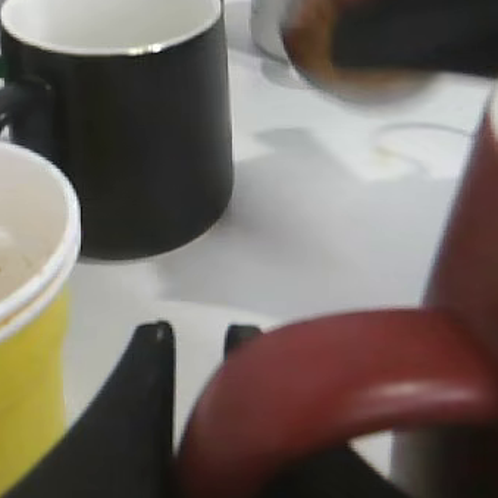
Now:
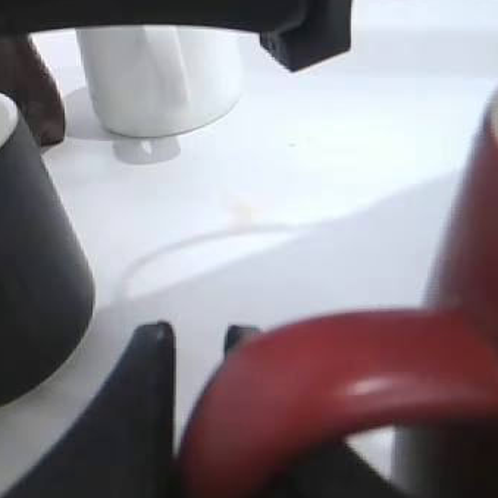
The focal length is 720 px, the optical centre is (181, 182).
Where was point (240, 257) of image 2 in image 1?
[370, 196]
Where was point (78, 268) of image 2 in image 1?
[226, 162]
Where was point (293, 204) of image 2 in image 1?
[431, 162]
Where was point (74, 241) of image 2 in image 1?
[228, 137]
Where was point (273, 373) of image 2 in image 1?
on the gripper
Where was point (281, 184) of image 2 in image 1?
[422, 140]
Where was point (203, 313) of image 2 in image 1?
[327, 235]
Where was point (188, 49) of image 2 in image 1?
out of view
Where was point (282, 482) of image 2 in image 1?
on the gripper
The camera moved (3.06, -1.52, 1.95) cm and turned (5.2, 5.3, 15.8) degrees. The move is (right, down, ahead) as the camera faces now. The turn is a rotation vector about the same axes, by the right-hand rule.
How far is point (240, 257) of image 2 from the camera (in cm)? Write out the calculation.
Same point in image 1: (370, 196)
Lens distortion: small
Corrected for the turn = (370, 196) rotated by (-5.2, -5.3, -15.8) degrees = (307, 218)
Disparity in x = 307 − 240 = 67 px
Pixels from centre = 307 − 181 = 126 px
Depth = (focal length × move right − pixels from centre × move ahead) ÷ disparity = (720 × 3.06 − 126 × 1.95) ÷ 67 = (2203.2 − 245.7) ÷ 67 = 1957.5 ÷ 67 = 29.2 cm
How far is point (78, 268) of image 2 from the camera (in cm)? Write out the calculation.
Same point in image 1: (226, 162)
Lens distortion: small
Corrected for the turn = (226, 162) rotated by (-5.2, -5.3, -15.8) degrees = (162, 224)
Disparity in x = 162 − 78 = 84 px
Pixels from centre = 162 − 181 = -19 px
Depth = (focal length × move right − pixels from centre × move ahead) ÷ disparity = (720 × 3.06 − (-19) × 1.95) ÷ 84 = (2203.2 − (-37.05)) ÷ 84 = 2240.25 ÷ 84 = 26.7 cm
